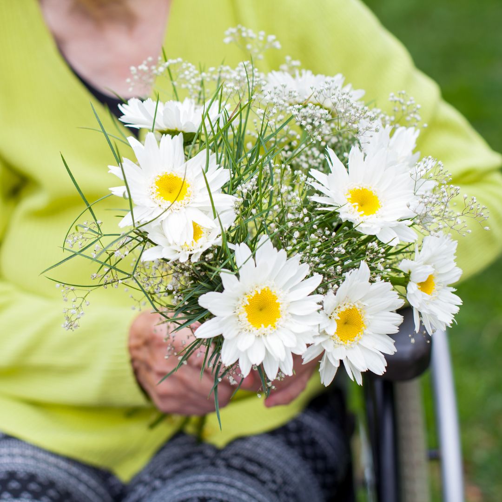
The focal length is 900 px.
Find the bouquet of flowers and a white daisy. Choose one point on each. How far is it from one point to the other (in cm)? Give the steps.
Bouquet of flowers: pixel (274, 219), depth ~ 66.6 cm
White daisy: pixel (263, 310), depth ~ 62.7 cm
Difference in the image plane ~ 6.6 cm
Depth difference = 66.6 - 62.7 = 3.9 cm
Distance = sqrt(difference in the image plane**2 + depth difference**2) = sqrt(6.6**2 + 3.9**2) = 7.7 cm
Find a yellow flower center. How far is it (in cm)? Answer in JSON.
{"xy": [262, 308], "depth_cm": 62.7}
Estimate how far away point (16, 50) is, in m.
0.998
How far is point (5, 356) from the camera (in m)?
0.950
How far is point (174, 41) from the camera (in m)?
0.989
